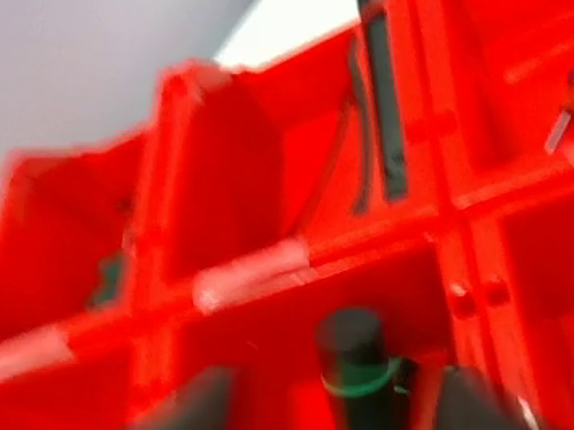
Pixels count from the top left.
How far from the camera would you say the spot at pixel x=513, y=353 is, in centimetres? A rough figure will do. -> roughly 15 cm
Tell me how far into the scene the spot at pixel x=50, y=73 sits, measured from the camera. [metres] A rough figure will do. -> roughly 0.43 m
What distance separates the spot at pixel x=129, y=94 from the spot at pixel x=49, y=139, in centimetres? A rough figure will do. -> roughly 6 cm
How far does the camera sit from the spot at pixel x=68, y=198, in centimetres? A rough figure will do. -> roughly 38 cm
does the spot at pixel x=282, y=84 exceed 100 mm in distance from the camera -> yes
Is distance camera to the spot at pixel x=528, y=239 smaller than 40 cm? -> yes
